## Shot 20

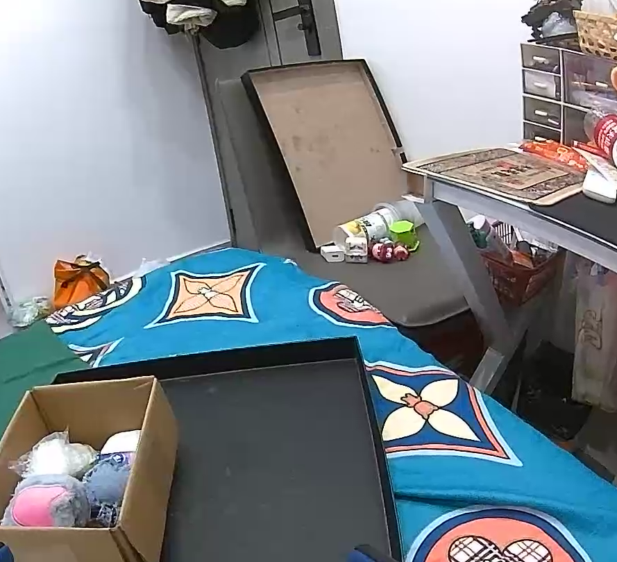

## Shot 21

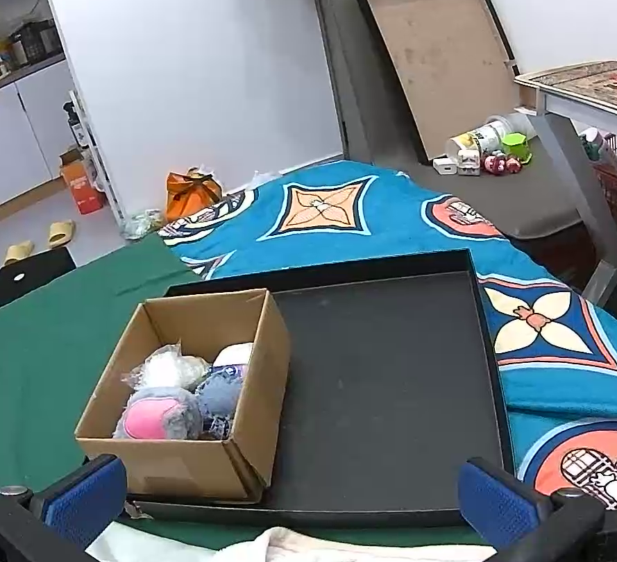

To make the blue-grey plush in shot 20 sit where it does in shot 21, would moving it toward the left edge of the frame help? No
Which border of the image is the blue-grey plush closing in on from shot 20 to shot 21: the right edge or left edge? Right edge
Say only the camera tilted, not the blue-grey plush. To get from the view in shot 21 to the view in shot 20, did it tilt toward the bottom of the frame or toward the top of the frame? Toward the top of the frame
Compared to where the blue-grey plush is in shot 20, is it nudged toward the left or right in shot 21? Right
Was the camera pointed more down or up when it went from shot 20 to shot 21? Down
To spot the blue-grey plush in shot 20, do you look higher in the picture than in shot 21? No
